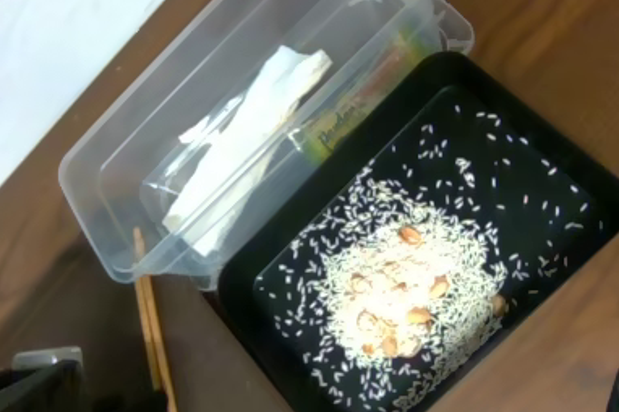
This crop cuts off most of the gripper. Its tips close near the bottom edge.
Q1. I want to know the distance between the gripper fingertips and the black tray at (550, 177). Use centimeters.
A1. 33.6 cm.

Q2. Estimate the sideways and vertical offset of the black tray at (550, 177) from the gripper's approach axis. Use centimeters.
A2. 15.1 cm right, 6.3 cm down.

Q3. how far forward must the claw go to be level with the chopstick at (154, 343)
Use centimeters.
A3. 31.5 cm.

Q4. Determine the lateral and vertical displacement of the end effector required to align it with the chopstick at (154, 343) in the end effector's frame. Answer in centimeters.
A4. 17.3 cm left, 23.3 cm down.

